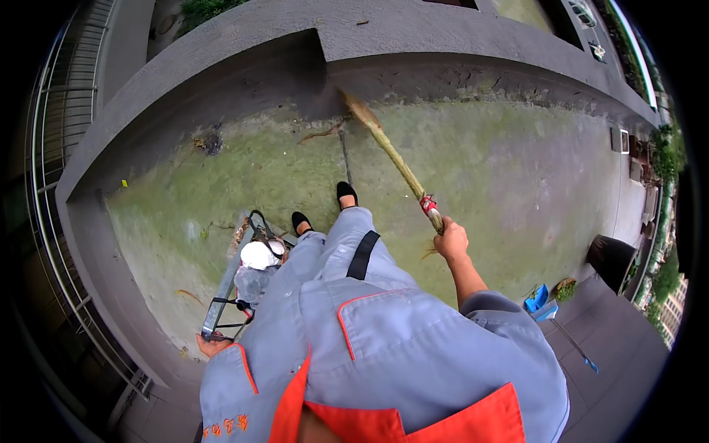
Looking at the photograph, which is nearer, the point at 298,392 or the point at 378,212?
the point at 298,392

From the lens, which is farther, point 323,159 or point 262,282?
point 323,159

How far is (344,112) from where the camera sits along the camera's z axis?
1013 mm

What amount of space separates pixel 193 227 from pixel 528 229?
7.435 ft

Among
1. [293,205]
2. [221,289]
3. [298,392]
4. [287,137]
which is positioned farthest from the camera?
[293,205]

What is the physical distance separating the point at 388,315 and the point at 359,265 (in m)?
0.21

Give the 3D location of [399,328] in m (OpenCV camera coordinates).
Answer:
(0.045, 0.094, 0.180)

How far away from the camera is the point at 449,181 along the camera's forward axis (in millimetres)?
1137

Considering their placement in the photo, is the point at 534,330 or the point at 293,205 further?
the point at 293,205

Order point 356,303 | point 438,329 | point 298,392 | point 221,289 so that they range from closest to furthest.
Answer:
point 298,392, point 438,329, point 356,303, point 221,289

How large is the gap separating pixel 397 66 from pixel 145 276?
2392 millimetres

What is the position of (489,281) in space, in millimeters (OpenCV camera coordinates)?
(1036, 435, 1388)

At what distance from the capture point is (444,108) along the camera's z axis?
1.00 m

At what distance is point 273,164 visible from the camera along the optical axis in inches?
43.78

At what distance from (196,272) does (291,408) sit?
157.4 centimetres

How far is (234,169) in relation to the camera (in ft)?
3.68

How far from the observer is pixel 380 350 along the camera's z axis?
17.0cm

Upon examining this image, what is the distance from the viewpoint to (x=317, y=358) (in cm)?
17.7

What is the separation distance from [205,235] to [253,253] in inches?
35.13

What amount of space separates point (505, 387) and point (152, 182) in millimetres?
1855

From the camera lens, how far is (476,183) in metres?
1.12

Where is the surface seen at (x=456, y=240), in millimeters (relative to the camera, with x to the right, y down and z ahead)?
(237, 40, 453)

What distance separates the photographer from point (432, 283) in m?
1.25
